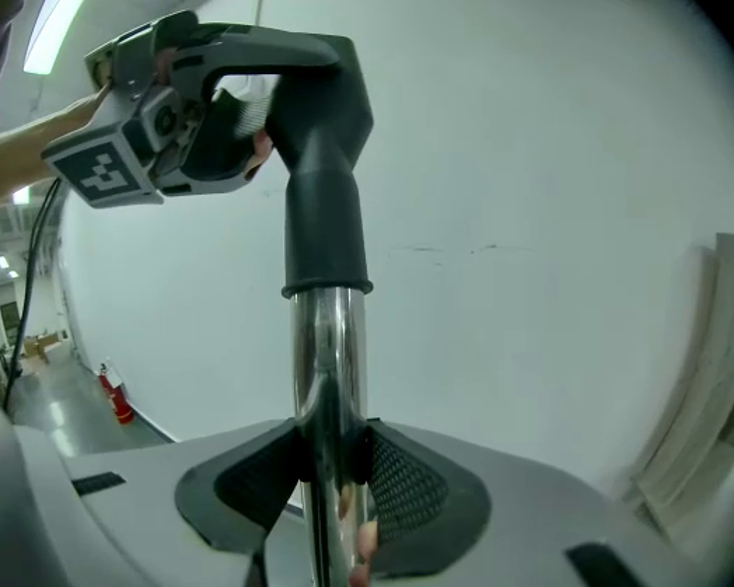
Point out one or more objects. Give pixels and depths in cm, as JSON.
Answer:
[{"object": "chrome wand", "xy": [325, 369], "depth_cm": 8.8}]

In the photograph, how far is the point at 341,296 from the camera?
0.094 metres

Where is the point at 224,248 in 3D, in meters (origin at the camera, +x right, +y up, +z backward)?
(-0.325, 0.110, -0.421)

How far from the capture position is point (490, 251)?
320mm

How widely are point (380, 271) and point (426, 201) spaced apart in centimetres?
13.7

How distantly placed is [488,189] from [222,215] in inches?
21.03

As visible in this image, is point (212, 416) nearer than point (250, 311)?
No

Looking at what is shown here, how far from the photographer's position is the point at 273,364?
1.446ft

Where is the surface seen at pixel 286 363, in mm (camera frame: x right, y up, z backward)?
(-178, -156, -433)

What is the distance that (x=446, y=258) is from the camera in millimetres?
337

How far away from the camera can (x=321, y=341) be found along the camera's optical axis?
0.295 ft

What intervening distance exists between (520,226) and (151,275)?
98.8 centimetres

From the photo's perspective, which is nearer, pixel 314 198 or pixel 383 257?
pixel 314 198

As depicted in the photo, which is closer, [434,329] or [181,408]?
[434,329]

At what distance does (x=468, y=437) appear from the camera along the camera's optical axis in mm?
371

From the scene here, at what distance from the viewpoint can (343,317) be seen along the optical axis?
9.3 centimetres

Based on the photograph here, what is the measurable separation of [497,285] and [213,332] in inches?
25.41

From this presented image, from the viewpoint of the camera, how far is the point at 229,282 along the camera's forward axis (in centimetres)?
43.1
